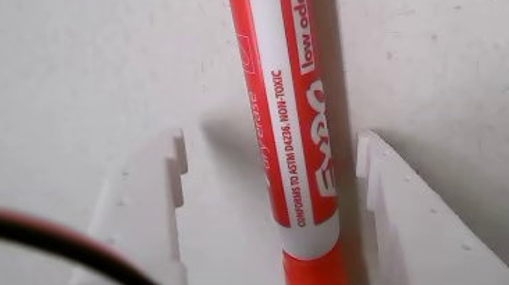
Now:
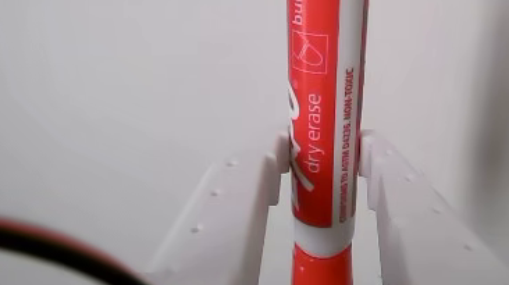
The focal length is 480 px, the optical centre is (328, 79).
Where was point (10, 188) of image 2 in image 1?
out of view
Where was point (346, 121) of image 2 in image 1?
moved
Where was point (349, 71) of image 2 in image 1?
moved
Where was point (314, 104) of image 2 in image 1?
moved
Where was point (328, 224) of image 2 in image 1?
moved
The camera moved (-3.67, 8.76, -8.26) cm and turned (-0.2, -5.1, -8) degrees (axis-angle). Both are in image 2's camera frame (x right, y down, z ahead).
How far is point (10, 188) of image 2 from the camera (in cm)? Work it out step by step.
In image 1: out of view, so can't triangulate
Estimated depth ≈ 36.8 cm
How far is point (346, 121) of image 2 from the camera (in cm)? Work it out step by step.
In image 1: it moved, so can't triangulate
Estimated depth ≈ 13.5 cm
